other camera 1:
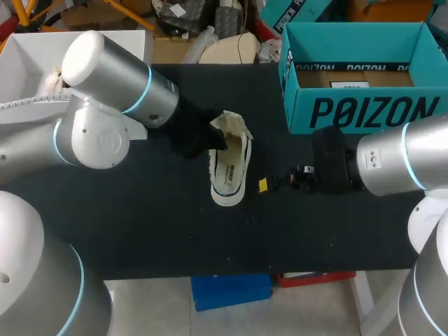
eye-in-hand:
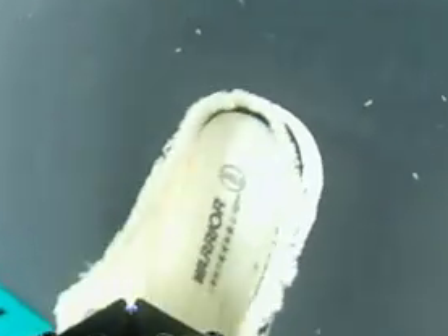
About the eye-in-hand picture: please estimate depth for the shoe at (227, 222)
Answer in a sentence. It's 17.0 cm away.
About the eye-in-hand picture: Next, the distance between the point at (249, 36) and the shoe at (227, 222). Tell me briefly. Roughly 10.7 cm in a straight line.
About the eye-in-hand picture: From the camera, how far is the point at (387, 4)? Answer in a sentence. It's 15.8 cm away.
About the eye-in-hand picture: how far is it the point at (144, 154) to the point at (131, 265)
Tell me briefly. Best guess: 9.4 cm.
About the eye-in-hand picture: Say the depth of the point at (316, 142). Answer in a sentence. I'd say 18.2 cm.
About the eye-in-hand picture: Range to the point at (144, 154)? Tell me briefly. Roughly 22.8 cm.
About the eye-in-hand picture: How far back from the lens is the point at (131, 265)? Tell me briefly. Approximately 15.3 cm.
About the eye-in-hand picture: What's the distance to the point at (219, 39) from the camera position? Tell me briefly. Estimated at 20.0 cm.
